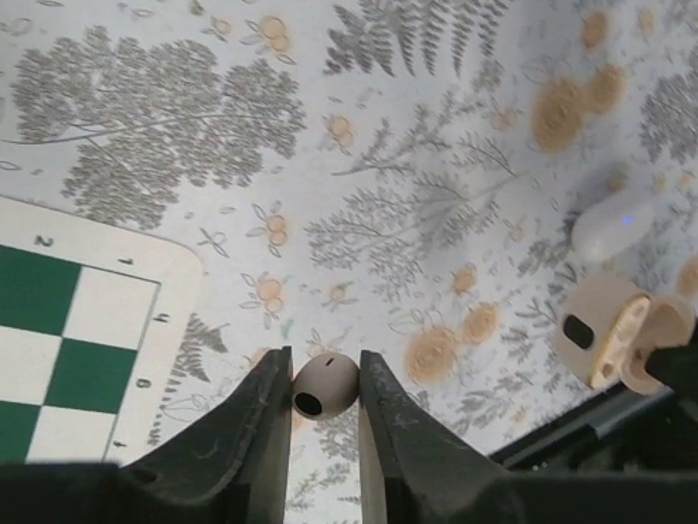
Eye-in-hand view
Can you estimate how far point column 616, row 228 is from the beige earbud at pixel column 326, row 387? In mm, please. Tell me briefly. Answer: Roughly 335 mm.
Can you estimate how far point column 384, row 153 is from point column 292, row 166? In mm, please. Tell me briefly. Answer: Roughly 55 mm.
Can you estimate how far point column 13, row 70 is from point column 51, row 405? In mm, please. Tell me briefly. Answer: Roughly 157 mm.
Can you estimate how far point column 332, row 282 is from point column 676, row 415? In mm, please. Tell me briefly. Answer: Roughly 370 mm.
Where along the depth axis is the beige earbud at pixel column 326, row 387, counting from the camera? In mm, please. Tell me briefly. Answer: That's 140 mm.
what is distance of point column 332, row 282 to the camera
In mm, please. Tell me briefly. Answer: 350 mm or so.
